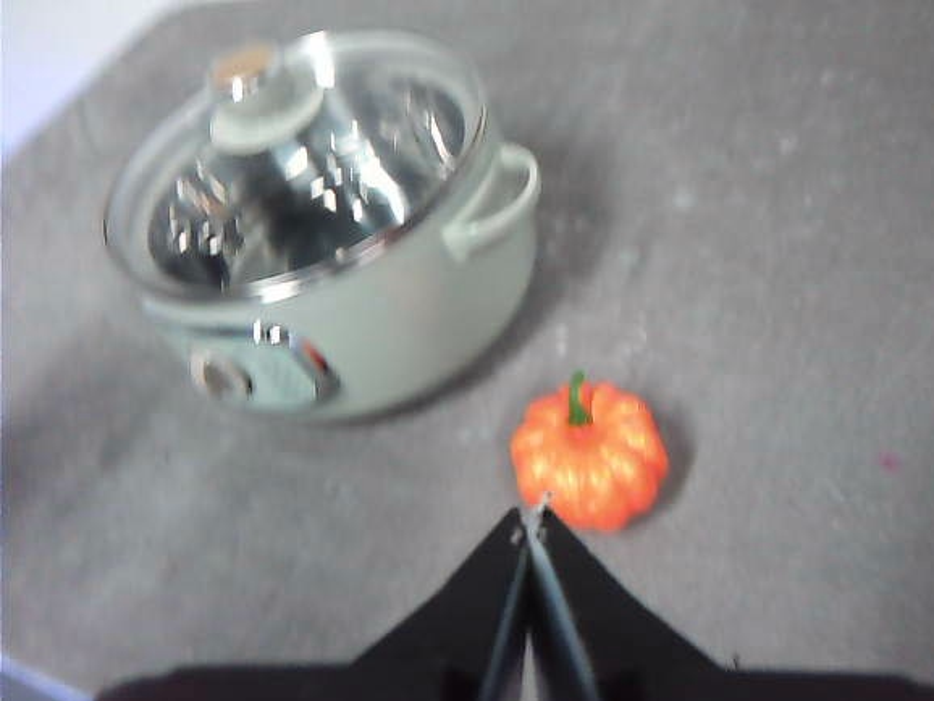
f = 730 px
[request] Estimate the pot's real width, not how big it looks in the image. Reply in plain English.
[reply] Around 22.4 cm, I'd say.
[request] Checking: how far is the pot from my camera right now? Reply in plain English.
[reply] I'd say 39.8 cm.
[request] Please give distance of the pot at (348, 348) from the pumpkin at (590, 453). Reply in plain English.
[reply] That's roughly 14.4 cm.
